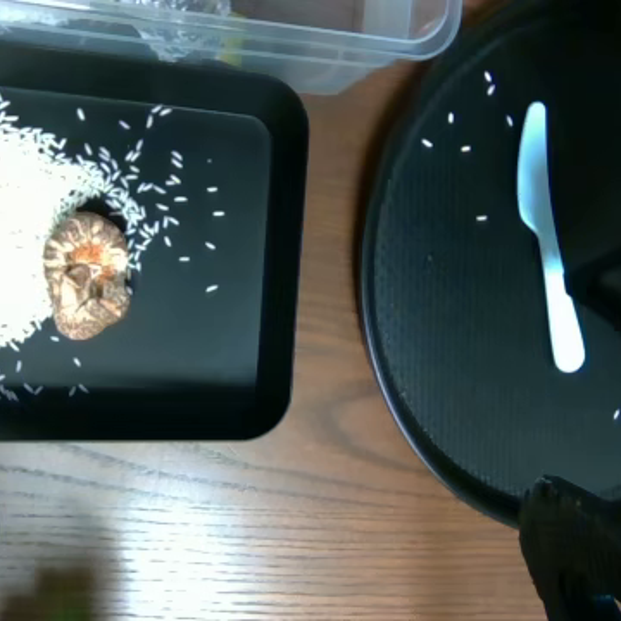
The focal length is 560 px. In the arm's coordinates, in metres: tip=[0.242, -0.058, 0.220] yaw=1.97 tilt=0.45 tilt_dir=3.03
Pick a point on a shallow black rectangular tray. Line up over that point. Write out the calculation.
Shallow black rectangular tray: pixel (188, 368)
Going straight down, the gripper lands at: (165, 341)
Offset right in the image ~ 0.014 m
Offset up in the image ~ -0.016 m
Image right, in the arm's axes = (cos(yaw), sin(yaw)) = (cos(1.97), sin(1.97)) = (-0.389, 0.921)
Image up, in the arm's axes = (-sin(yaw), cos(yaw)) = (-0.921, -0.389)
Move = offset right * image right + offset up * image up = 0.014 * (-0.389, 0.921) + (-0.016) * (-0.921, -0.389) = (0.009, 0.019) m
Goal = tip + move = (0.242, -0.058) + (0.009, 0.019) = (0.251, -0.039) m
Distance to move = sqrt(0.009**2 + 0.019**2) = 0.021 m
Lined up to begin with (within 0.02 m)? 0.021 >= 0.02, so no
